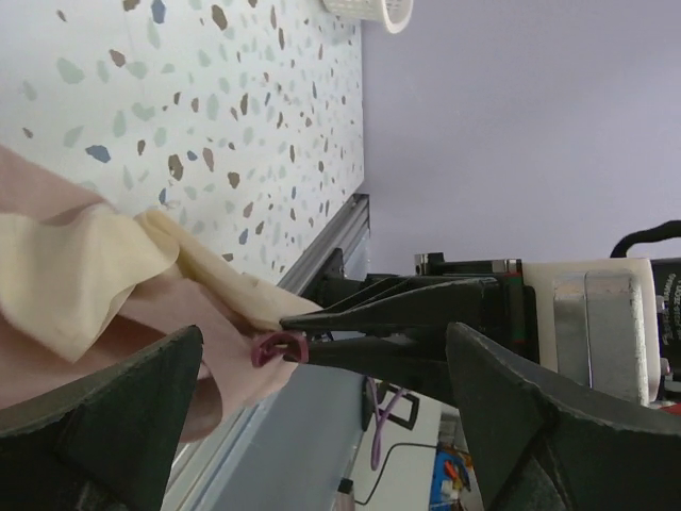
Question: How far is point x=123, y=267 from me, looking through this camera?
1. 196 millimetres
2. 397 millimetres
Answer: 1

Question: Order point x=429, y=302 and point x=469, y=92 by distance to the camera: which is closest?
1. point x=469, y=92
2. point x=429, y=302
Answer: 2

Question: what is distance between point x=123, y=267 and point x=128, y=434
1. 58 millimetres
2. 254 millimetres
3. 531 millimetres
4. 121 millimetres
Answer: 4

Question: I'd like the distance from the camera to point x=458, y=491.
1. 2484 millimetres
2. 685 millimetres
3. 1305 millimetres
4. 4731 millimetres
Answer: 1

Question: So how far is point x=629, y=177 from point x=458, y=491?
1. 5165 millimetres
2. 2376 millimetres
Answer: 2

